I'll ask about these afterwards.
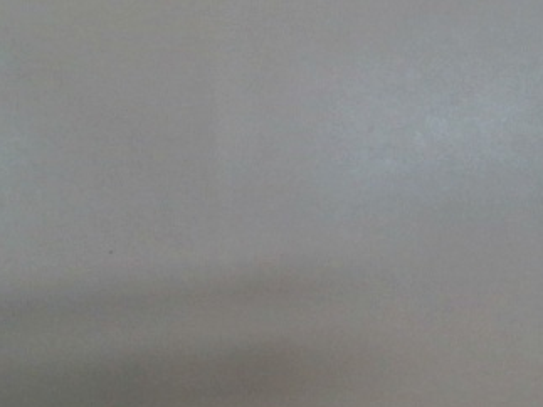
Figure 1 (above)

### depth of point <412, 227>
24.8 inches

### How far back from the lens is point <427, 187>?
24.6 inches

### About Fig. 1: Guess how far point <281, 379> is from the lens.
25.6 inches

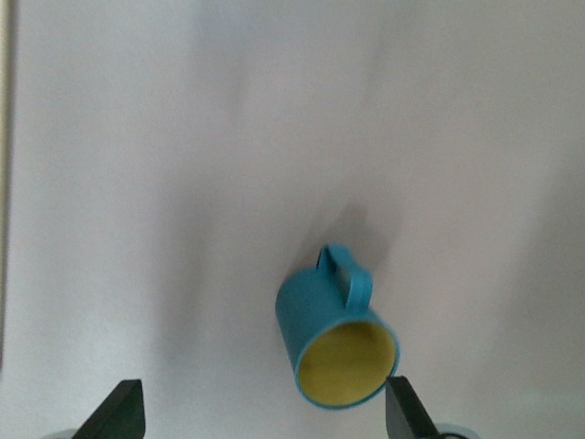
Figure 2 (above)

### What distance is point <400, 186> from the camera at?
14.5 inches

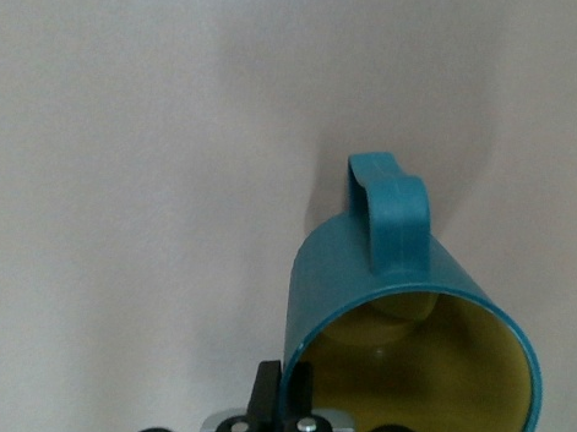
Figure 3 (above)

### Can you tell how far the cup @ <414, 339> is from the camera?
8.6 inches

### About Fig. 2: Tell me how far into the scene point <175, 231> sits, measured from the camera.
13.3 inches

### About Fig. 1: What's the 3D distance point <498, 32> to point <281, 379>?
15.8 inches

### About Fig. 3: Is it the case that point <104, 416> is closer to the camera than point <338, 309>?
No

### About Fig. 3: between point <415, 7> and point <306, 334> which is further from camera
Point <415, 7>

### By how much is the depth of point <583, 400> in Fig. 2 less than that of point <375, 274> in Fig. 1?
5.7 inches

